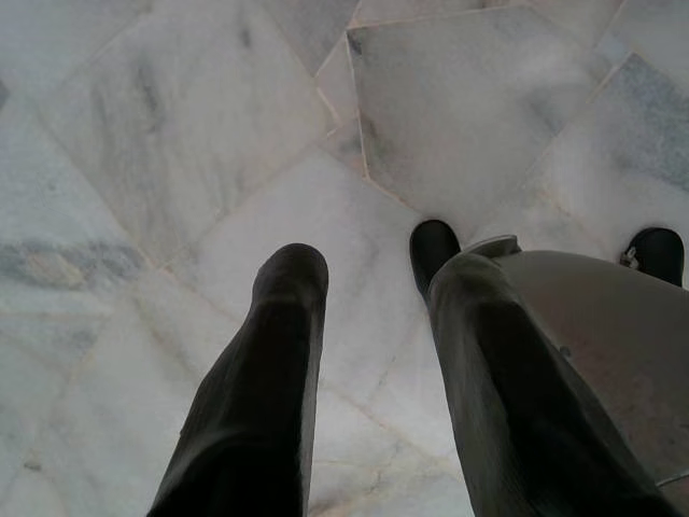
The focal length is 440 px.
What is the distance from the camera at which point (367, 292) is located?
0.648 metres

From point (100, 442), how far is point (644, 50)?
1010mm

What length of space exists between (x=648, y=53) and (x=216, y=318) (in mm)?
714

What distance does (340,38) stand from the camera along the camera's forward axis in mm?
614

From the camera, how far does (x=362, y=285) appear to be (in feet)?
2.126

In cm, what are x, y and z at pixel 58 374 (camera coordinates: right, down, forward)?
(-48.2, 18.9, 72.4)

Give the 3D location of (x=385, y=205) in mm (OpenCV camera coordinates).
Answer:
(54, -79, 632)

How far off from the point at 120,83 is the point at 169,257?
0.900 ft

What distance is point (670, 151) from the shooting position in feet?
1.925

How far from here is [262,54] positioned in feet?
2.062

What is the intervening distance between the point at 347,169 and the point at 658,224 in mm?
437

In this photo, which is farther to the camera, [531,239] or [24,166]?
[24,166]

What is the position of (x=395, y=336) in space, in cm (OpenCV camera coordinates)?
(7.0, 11.3, 65.1)

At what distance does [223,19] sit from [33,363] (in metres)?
0.632

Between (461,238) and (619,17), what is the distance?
1.170 ft

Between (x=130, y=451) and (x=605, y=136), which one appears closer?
(x=605, y=136)

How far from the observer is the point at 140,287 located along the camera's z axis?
68.9cm

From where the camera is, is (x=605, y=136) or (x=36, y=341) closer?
(x=605, y=136)

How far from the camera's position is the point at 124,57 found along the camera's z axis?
0.653 m

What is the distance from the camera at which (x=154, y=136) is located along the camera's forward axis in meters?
0.661

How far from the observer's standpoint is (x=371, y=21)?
0.608 metres
